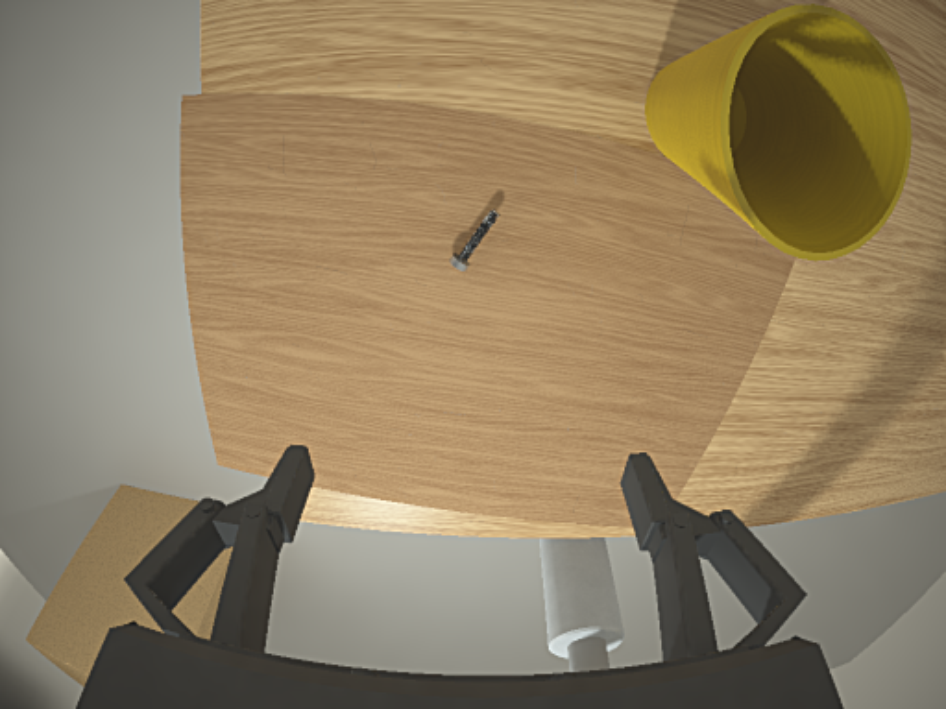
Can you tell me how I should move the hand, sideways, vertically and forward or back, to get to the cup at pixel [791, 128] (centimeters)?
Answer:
right 15.5 centimetres / up 10.8 centimetres / forward 10.2 centimetres
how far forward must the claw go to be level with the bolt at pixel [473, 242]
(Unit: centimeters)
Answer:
approx. 13.8 centimetres
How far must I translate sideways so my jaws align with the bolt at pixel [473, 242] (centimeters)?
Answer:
right 0.1 centimetres
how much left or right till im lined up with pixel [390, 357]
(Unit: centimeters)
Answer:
left 5.1 centimetres
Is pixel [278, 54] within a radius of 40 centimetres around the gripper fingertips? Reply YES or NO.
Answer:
YES
